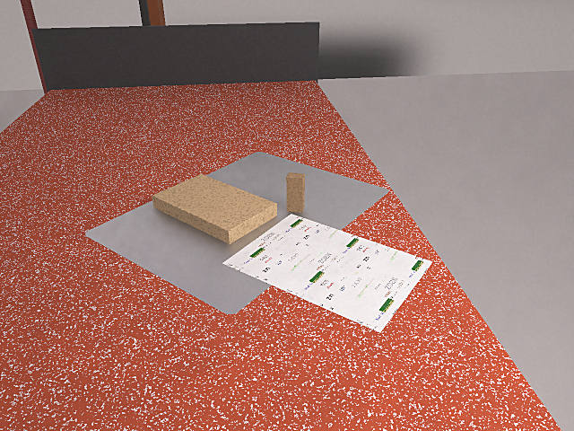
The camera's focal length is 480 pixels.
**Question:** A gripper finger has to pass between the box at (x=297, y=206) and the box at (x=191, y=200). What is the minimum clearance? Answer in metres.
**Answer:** 0.026 metres.

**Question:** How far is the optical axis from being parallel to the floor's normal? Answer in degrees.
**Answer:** 60 deg.

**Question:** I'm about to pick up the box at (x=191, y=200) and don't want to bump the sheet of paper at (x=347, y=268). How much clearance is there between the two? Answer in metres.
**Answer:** 0.018 metres.

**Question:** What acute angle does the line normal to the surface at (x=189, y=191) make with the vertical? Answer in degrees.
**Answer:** 0 deg.

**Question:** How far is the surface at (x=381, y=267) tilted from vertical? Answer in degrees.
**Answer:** 90 deg.

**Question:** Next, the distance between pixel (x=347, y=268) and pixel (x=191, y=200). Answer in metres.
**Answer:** 0.354 metres.

